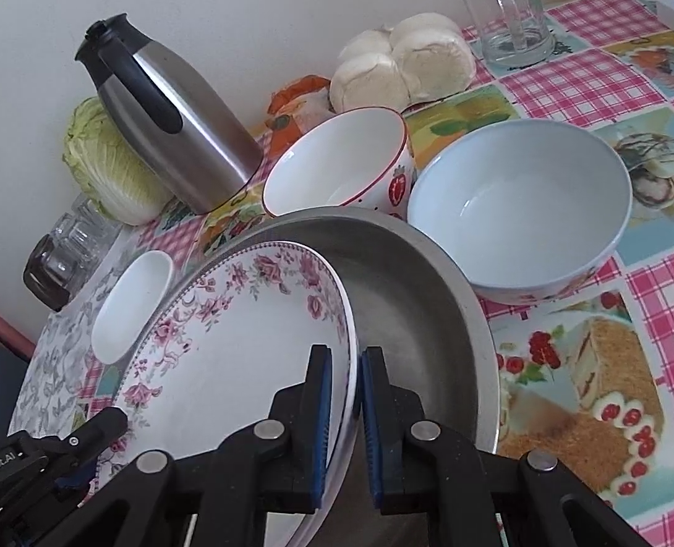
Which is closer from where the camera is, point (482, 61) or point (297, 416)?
point (297, 416)

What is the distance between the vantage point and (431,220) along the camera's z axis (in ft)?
0.63

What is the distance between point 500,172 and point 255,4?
0.46m

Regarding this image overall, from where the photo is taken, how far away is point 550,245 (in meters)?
0.17

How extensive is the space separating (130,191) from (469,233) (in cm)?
47.8

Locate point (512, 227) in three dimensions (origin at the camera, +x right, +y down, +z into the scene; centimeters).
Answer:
(9.6, -2.4, 19.0)

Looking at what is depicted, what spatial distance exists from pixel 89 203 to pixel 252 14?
1.411 ft

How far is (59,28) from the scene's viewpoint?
16.32 inches

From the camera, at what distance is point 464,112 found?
305 millimetres

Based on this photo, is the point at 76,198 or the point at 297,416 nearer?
the point at 297,416

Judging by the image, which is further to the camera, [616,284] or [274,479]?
[616,284]

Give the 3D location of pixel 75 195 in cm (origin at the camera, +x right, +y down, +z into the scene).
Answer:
(-58.8, -16.8, 69.2)

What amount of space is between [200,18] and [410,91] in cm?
36.2

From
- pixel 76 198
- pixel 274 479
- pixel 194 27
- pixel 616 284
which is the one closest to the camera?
pixel 274 479

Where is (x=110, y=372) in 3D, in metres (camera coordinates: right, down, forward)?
(-0.257, 0.115, 0.368)

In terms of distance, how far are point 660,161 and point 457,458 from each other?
0.814ft

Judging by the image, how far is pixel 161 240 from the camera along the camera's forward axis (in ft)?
1.61

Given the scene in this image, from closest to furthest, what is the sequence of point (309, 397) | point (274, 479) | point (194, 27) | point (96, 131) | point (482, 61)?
point (274, 479)
point (309, 397)
point (482, 61)
point (96, 131)
point (194, 27)

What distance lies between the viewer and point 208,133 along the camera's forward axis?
40.8 centimetres

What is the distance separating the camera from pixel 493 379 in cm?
11.8

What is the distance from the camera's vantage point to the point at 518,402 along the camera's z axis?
6.36 inches

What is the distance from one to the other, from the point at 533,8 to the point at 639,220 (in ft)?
0.80

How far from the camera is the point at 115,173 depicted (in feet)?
1.50
